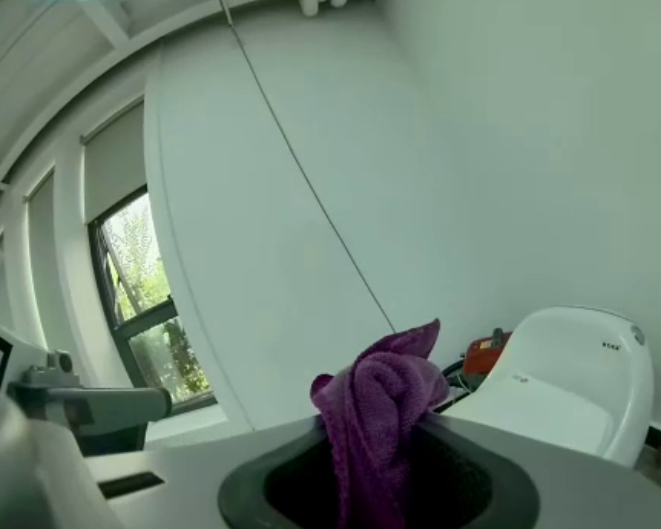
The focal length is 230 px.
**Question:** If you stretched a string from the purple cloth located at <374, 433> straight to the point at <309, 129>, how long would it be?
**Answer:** 1.256 m

